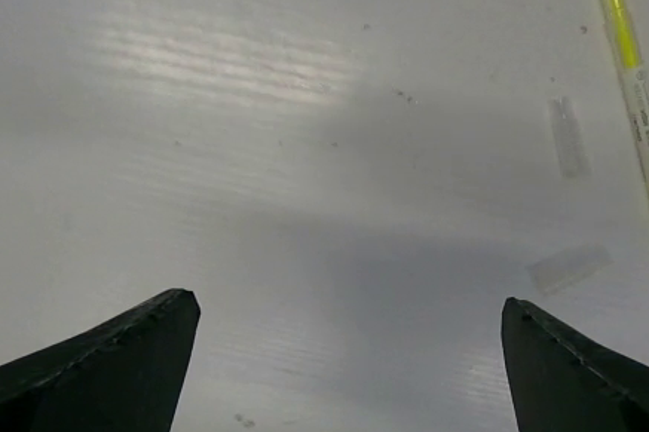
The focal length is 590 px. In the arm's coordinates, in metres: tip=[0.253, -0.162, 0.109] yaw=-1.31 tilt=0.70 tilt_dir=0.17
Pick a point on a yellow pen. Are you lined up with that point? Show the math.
Yellow pen: at (621, 30)
Where the gripper would land if it went straight down: (336, 238)
Gap right in the picture ≈ 0.114 m
Gap up in the picture ≈ 0.086 m
Picture right, in the arm's axes = (cos(yaw), sin(yaw)) = (cos(-1.31), sin(-1.31)) = (0.258, -0.966)
Picture up, in the arm's axes = (-sin(yaw), cos(yaw)) = (0.966, 0.258)
Move = gap right · picture right + gap up · picture up = 0.114 · (0.258, -0.966) + 0.086 · (0.966, 0.258) = (0.112, -0.088) m
Goal = tip + move = (0.253, -0.162) + (0.112, -0.088) = (0.365, -0.250) m
Length of the move = √(0.112² + (-0.088)²) = 0.142 m
Lined up (within 0.02 m)? 0.142 ≥ 0.02, so no
